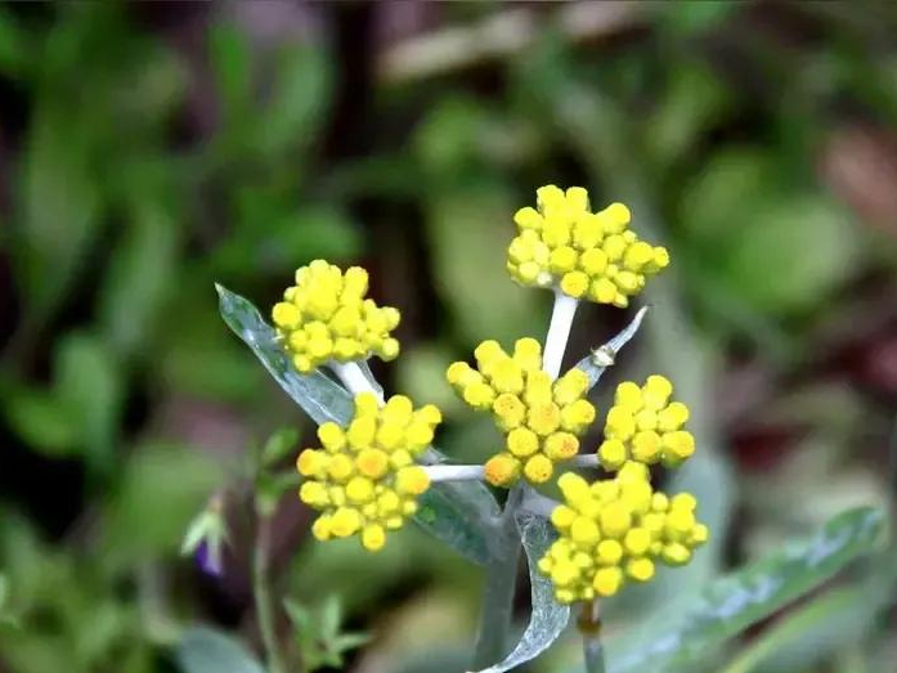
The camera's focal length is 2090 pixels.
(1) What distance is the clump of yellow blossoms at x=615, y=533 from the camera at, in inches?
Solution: 6.5 inches
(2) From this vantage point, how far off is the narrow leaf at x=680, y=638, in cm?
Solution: 21.6 centimetres
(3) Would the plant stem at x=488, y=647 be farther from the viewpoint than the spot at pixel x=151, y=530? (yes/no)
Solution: No
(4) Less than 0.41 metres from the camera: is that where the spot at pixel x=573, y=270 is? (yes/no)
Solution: Yes
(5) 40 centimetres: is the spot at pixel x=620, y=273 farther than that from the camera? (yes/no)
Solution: No
